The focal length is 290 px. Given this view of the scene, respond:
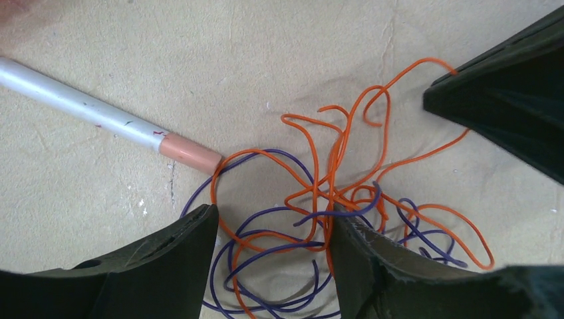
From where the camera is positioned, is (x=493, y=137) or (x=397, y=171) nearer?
(x=493, y=137)

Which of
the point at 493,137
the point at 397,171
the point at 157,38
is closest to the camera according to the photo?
the point at 493,137

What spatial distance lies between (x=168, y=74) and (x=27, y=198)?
9.7 centimetres

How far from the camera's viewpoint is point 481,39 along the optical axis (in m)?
0.18

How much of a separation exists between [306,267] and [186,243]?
92mm

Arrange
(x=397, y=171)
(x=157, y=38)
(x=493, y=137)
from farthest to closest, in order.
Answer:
(x=397, y=171) > (x=157, y=38) > (x=493, y=137)

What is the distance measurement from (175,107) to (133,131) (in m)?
0.03

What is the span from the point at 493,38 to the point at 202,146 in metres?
0.19

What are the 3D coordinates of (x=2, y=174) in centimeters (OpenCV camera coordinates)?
(-14.5, 0.6, 14.4)

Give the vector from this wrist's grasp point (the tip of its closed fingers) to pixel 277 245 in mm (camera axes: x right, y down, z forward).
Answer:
(3, 23, 17)

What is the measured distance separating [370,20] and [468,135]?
9.6 cm

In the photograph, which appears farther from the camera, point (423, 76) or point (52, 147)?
point (423, 76)

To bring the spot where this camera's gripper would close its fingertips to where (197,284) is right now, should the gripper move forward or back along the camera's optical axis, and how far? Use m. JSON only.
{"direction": "back", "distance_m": 0.038}

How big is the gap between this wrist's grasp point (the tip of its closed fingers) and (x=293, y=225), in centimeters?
2.5

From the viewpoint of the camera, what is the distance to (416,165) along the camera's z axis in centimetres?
17.7

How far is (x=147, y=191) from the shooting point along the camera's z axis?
6.09 inches

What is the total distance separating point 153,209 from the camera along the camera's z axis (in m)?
0.15

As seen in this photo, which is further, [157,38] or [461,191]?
[461,191]

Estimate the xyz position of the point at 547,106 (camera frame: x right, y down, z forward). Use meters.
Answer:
(0.100, -0.021, 0.108)

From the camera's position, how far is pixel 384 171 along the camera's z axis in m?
0.17

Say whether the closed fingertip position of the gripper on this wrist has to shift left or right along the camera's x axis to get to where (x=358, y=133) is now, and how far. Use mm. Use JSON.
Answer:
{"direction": "right", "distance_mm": 51}

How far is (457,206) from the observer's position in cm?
18.2

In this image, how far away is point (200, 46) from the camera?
0.513 feet

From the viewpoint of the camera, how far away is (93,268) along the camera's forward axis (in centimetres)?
6.5

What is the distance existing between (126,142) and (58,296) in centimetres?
12.2

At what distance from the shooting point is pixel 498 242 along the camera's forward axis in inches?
7.37

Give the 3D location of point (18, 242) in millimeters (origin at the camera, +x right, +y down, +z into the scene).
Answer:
(-138, 41, 146)
